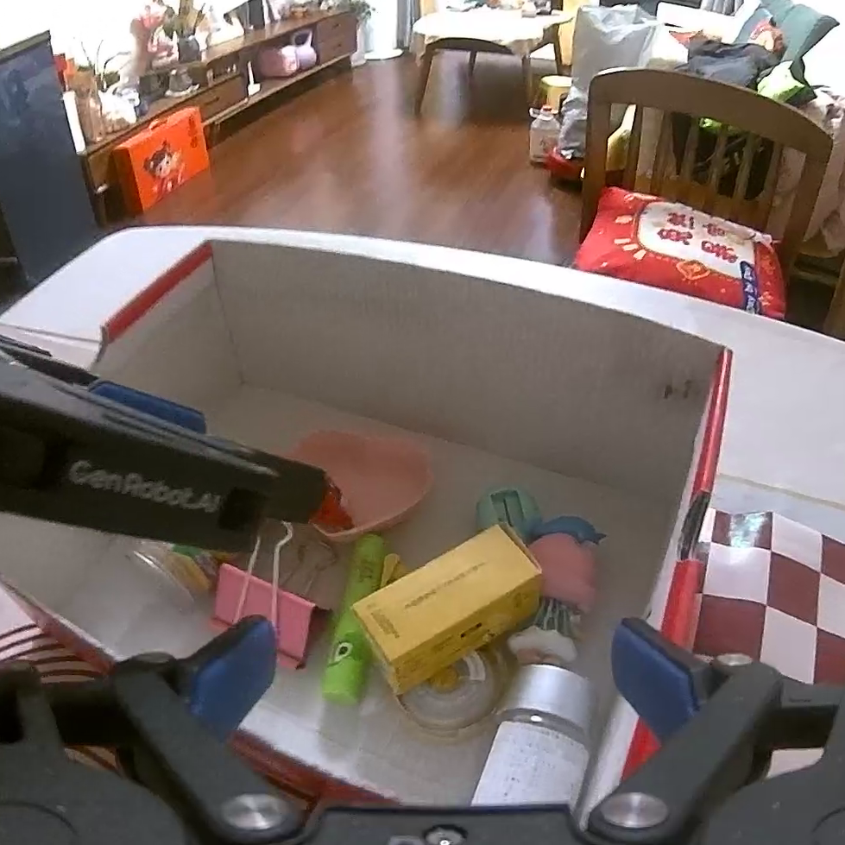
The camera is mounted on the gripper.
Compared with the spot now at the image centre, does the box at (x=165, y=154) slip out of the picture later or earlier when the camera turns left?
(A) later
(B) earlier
(A)
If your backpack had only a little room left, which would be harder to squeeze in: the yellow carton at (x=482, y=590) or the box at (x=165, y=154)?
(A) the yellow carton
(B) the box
(B)
